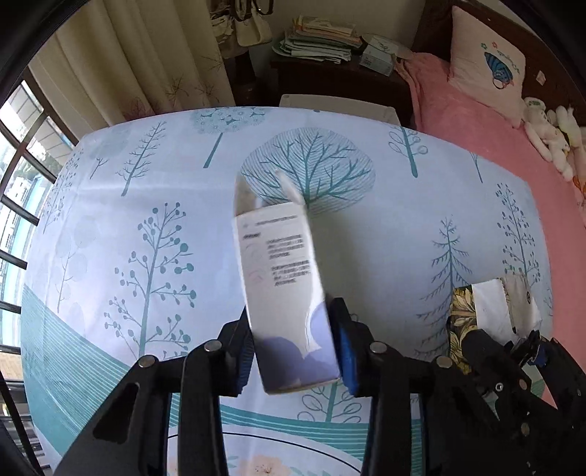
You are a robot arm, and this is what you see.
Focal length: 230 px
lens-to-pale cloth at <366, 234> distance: 14 centimetres
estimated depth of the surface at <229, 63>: 67 centimetres
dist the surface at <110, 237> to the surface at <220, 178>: 11 centimetres
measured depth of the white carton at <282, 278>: 10 centimetres
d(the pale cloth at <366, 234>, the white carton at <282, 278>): 7 centimetres
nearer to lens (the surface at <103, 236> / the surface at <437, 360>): the surface at <437, 360>
